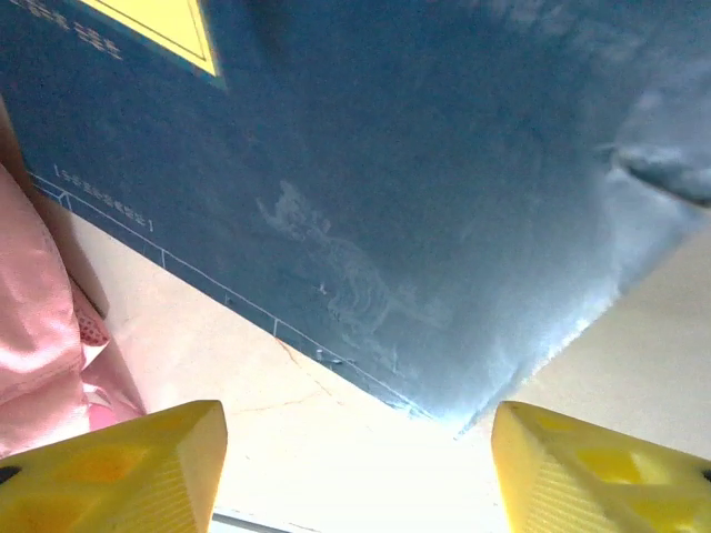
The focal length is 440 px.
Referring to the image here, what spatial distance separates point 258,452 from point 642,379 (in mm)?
175

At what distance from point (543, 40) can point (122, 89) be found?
113mm

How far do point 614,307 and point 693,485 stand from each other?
0.039m

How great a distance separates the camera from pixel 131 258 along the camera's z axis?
0.586 feet

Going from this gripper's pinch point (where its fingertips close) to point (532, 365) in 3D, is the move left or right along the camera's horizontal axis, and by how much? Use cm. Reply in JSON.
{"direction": "right", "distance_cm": 4.4}

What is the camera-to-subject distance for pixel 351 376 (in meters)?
0.146

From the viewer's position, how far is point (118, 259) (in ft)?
0.604

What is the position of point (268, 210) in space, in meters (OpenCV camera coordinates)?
(-0.024, -0.015, 0.124)

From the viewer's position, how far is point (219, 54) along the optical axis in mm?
104

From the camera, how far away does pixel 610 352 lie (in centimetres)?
9.8

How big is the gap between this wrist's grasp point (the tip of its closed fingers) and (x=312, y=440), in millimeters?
99

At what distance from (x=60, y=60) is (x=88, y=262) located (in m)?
0.098

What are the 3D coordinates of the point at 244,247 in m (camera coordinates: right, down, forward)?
(-0.034, -0.006, 0.137)

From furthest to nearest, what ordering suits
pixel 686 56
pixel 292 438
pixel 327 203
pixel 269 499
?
pixel 269 499
pixel 292 438
pixel 327 203
pixel 686 56

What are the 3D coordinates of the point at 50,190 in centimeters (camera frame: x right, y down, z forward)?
(-12.3, -3.0, 17.5)

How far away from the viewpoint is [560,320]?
0.099m

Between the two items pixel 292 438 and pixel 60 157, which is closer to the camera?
pixel 60 157

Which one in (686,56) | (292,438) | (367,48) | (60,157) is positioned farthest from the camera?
(292,438)

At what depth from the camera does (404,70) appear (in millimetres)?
86

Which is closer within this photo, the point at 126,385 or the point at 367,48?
the point at 367,48

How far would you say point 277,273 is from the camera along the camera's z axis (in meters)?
0.136

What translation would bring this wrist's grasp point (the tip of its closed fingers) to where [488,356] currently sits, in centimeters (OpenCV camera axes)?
(3.4, -1.0, 2.0)

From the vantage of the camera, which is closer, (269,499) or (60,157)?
(60,157)

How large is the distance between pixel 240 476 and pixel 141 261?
138 millimetres

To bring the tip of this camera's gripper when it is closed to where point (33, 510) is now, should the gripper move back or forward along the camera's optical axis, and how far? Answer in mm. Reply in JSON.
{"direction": "back", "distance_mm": 34}

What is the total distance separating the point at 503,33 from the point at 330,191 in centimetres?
5.2

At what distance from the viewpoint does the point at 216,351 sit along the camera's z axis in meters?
0.184
